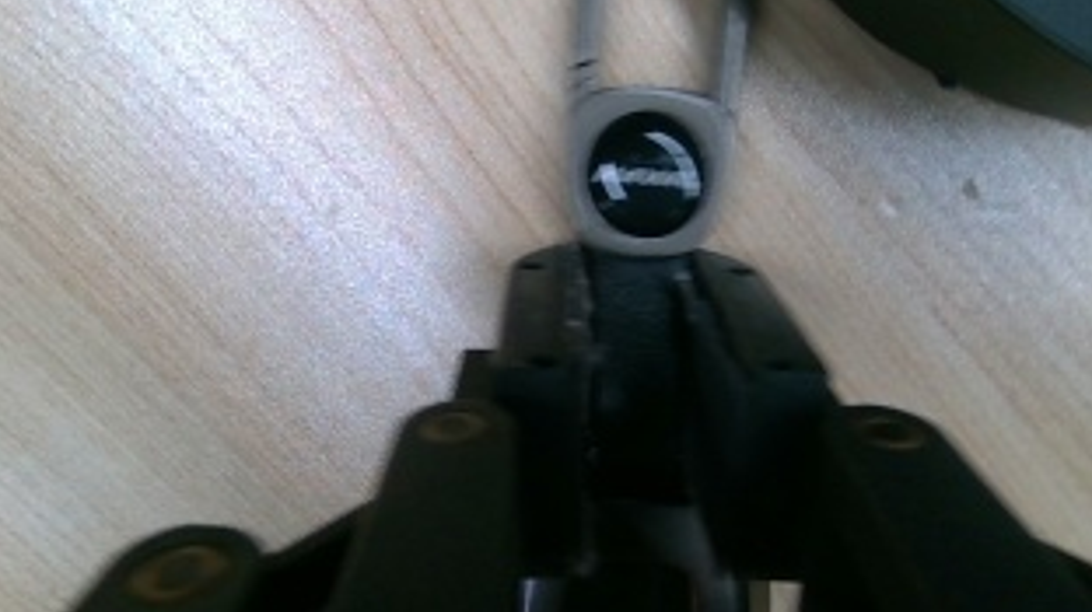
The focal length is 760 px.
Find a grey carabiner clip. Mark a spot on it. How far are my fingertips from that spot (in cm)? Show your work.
Where the fingertips would meet: at (625, 330), depth ≈ 11.2 cm
Grey carabiner clip: at (652, 134), depth ≈ 8.5 cm
Ahead = object depth − fingertip depth = 8.5 − 11.2 = -2.7 cm
Right of the fingertips ≈ 0.1 cm
Down from the fingertips ≈ -2.3 cm
Total distance = √(ahead² + right² + down²) = √((-2.7)² + 0.1² + (-2.3)²) = 3.5 cm
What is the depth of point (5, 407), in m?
0.11
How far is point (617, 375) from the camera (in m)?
0.09
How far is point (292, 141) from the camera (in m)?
0.10
